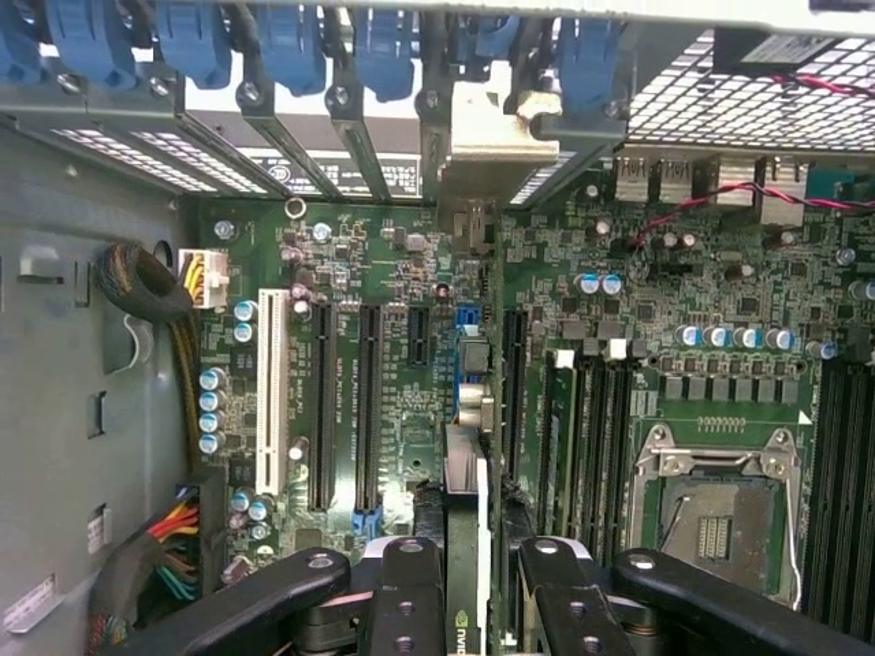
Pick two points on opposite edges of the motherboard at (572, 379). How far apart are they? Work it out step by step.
Physical size ≈ 27.4 cm
Edge pixels: (202, 352), (819, 397)
Size in the image = √((819 - 202)² + (397 - 352)²) = 619 px
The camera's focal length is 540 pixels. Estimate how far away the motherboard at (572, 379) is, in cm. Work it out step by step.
Distance = focal length × physical size / size in the image = 540 × 27.4 / 619 = 23.9 cm
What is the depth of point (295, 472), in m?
0.24
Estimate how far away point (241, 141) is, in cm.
14.7
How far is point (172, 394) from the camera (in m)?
0.22
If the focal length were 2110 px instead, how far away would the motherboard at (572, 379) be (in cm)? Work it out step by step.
Distance = focal length × physical size / size in the image = 2110 × 27.4 / 619 = 93.4 cm
